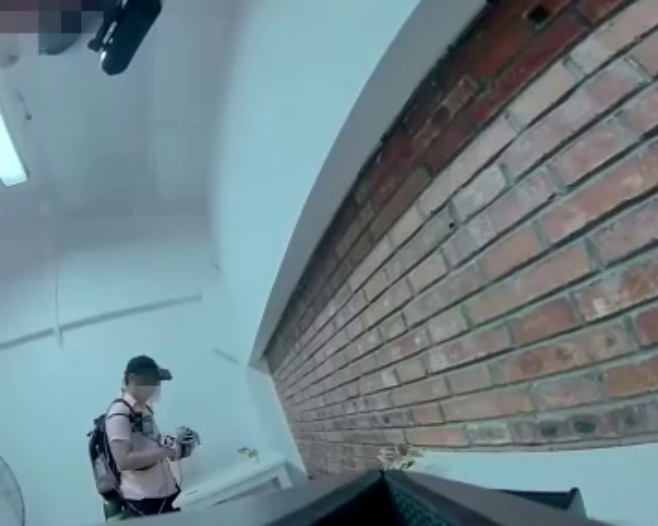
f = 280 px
### From pixel (259, 215), how far is pixel (200, 399), in m? Reply in plain English.
Looks like 1.65 metres.

### How far is pixel (409, 408) from where the picture was taken, in m? Reply in plain English.
0.62 metres, roughly.

### Distance between pixel (409, 408) and pixel (536, 216) please
(Unit: m) Reply in plain English.
Best guess: 0.54 metres.

### Which one is less deep in the scene, pixel (304, 358) or pixel (259, 215)? Reply in plain English.
Pixel (259, 215) is in front.

### If I'm looking through this camera, how far away is pixel (536, 216), in m? Reply in plain English.
Roughly 0.34 metres from the viewpoint.

### what is distance of pixel (200, 399) to the camera
(Unit: m) Reply in plain English.
About 1.96 metres.

### Looking at this photo, is pixel (217, 432) farther from the camera than pixel (174, 336)?
No

